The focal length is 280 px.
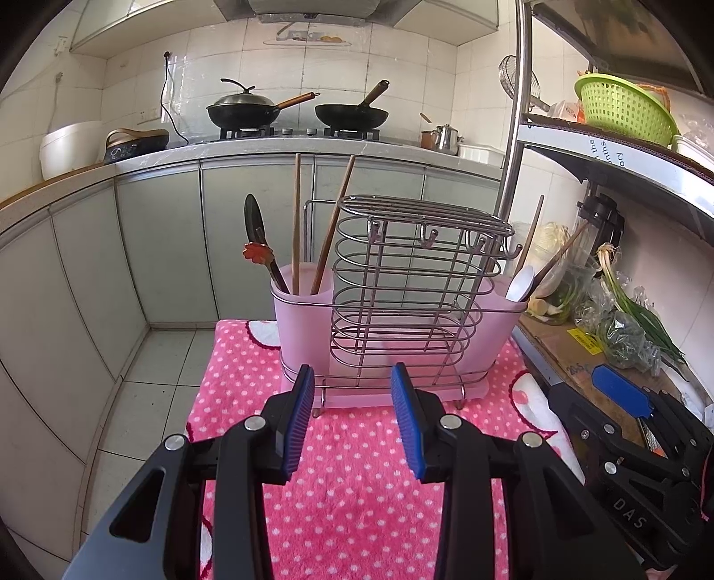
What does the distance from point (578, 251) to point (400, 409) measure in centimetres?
69.3

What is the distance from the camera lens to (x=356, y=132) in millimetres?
1010

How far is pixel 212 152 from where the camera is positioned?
0.701 meters

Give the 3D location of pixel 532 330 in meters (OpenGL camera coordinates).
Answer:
(0.347, -0.053, -0.451)

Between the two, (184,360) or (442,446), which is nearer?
(442,446)

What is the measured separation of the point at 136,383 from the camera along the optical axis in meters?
0.779

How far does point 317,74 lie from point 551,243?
1325 millimetres

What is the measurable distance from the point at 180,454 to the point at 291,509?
0.718 ft

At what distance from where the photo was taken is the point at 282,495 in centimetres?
21.9

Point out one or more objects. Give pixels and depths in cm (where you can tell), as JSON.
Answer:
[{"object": "pink polka-dot towel", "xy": [357, 481], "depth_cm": 24.3}, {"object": "black spoon", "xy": [255, 222], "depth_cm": 21.4}, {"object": "wire utensil rack", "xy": [414, 290]}]

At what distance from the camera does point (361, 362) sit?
1.017 ft

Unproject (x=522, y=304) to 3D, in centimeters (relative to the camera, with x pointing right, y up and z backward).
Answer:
(17.9, -0.2, -25.2)

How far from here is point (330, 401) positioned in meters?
0.292

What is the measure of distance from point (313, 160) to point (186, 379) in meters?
0.901

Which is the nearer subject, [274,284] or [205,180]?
[274,284]

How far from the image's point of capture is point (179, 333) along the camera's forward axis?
105.3cm

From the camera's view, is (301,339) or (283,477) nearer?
(283,477)

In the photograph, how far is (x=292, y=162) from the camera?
0.791 meters
